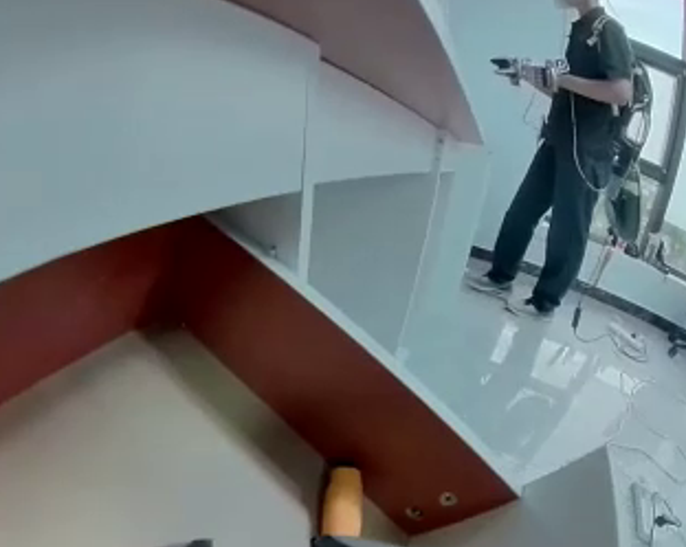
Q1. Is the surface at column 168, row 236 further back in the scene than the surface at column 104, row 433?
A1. yes

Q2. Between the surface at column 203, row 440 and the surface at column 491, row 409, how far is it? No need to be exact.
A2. approximately 1249 mm

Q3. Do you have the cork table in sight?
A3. no

